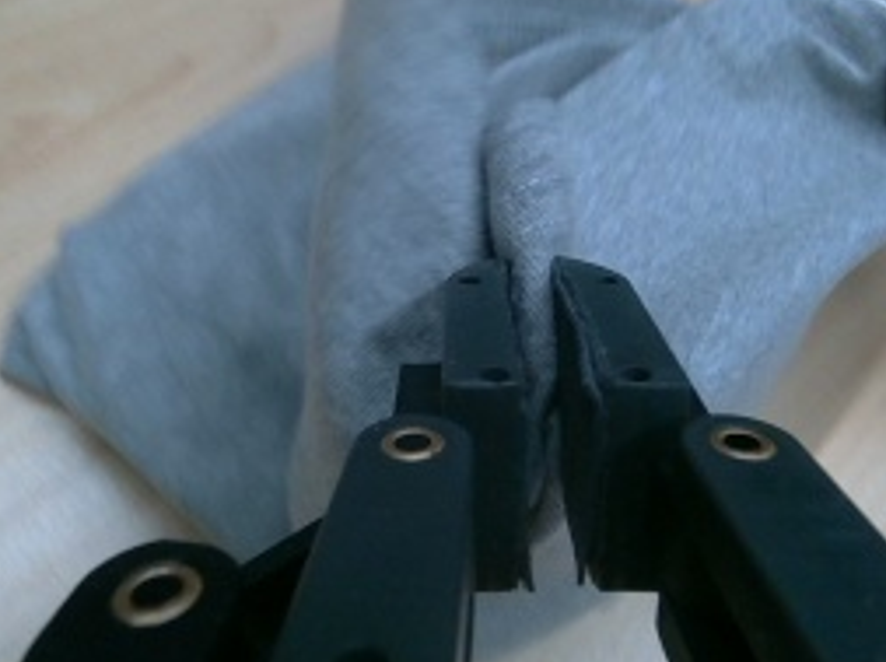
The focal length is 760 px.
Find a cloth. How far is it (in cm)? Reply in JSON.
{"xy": [204, 292], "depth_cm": 18.9}
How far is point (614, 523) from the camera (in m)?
0.079
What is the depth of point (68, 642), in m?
0.053
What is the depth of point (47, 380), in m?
0.171
